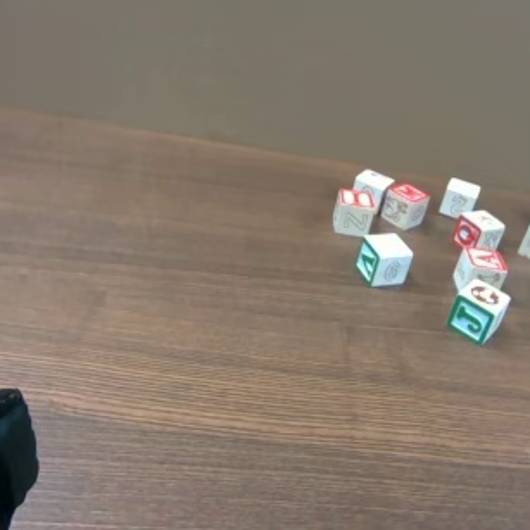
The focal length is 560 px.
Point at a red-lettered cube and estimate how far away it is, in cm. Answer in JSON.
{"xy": [404, 201], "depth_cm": 50.5}
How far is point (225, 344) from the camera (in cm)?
34.1
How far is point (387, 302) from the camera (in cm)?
40.7
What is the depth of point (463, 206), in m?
0.545
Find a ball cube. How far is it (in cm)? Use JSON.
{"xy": [385, 254], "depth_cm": 41.5}
